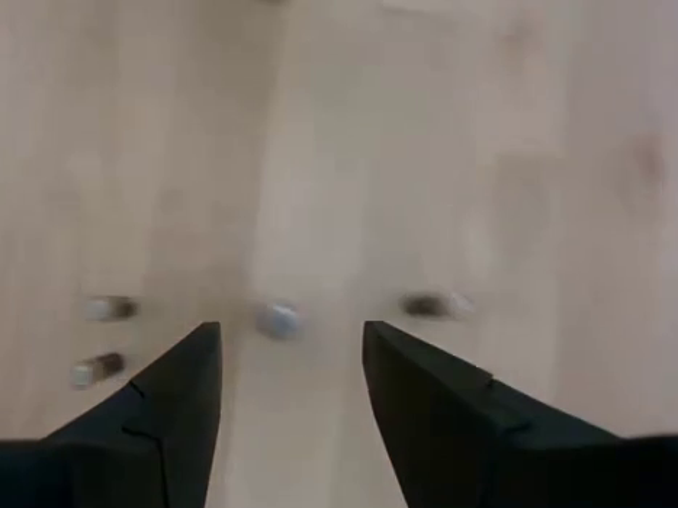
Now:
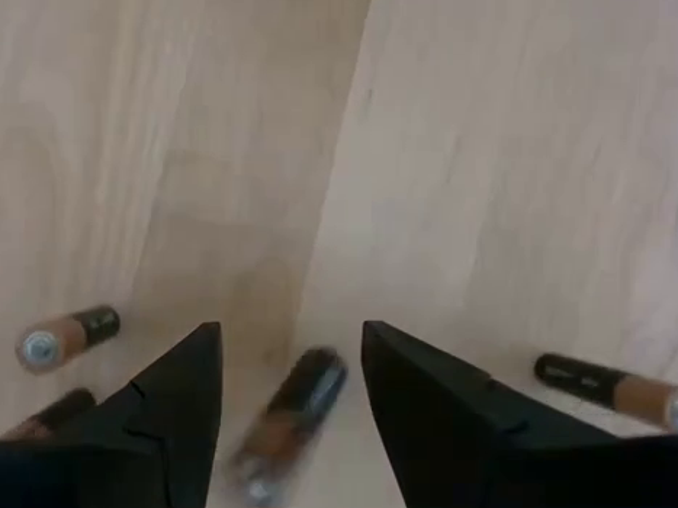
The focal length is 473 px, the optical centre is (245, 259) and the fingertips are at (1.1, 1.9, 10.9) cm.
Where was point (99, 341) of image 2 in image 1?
[125, 316]
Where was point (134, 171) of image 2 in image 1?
[135, 203]
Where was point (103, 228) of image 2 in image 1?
[119, 242]
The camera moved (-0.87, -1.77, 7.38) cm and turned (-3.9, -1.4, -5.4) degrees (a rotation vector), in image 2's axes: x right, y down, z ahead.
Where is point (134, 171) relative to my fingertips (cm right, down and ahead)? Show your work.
Same point in image 1: (135, 203)
Lens distortion: small
With the camera's turn undone = (135, 203) rotated by (3.9, 1.4, 5.4) degrees = (153, 161)
Disparity in x = 153 - 134 = 19 px
Pixels from centre = 153 - 245 = -92 px
Depth = (focal length * move right - pixels from centre * move ahead) / disparity = (473 * (-0.87) - (-92) * 7.38) / 19 = (-411.51 - (-678.96)) / 19 = 267.45 / 19 = 14.1 cm
Right of the camera = (x - centre x) * depth / focal length = (134 - 245) * 14.1 / 473 = -3.3 cm
Down from the camera = (y - centre y) * depth / focal length = (171 - 259) * 14.1 / 473 = -2.6 cm
From the fingertips = (right, down, depth) - fingertips = (-3.3, -2.6, 14.1) - (1.1, 1.9, 10.9) = (-4.4, -4.5, 3.2) cm
Is that point where the fingertips would close? no
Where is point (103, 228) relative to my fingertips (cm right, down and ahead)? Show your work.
Same point in image 1: (119, 242)
Lens distortion: small
With the camera's turn undone = (119, 242) rotated by (3.9, 1.4, 5.4) degrees = (134, 199)
Disparity in x = 134 - 103 = 31 px
Pixels from centre = 134 - 245 = -111 px
Depth = (focal length * move right - pixels from centre * move ahead) / disparity = (473 * (-0.87) - (-111) * 7.38) / 31 = (-411.51 - (-819.18)) / 31 = 407.67 / 31 = 13.2 cm
Right of the camera = (x - centre x) * depth / focal length = (103 - 245) * 13.2 / 473 = -4.0 cm
Down from the camera = (y - centre y) * depth / focal length = (228 - 259) * 13.2 / 473 = -0.9 cm
From the fingertips = (right, down, depth) - fingertips = (-4.0, -0.9, 13.2) - (1.1, 1.9, 10.9) = (-5.1, -2.8, 2.3) cm
Is that point where the fingertips would close? no
